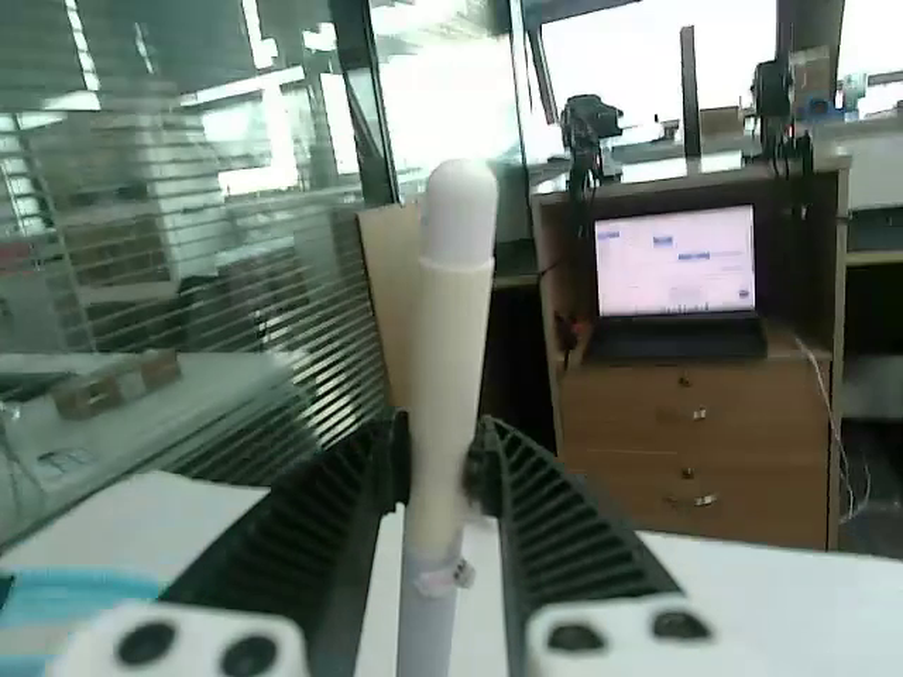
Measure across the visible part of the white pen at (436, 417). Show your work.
Physical span ≈ 1.4 cm
Opposite edges: (408, 416), (476, 420)
Span in the image = √((476 − 408)² + (420 − 416)²) = 68 px
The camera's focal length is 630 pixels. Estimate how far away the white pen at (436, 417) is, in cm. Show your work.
Distance = focal length × physical span ÷ span in the image = 630 × 1.4 ÷ 68 = 13.0 cm
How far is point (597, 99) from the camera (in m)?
1.15
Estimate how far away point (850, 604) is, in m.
0.44
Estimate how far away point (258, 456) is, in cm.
100.8
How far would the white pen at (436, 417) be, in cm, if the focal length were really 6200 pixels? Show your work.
Distance = focal length × physical span ÷ span in the image = 6200 × 1.4 ÷ 68 = 127.6 cm
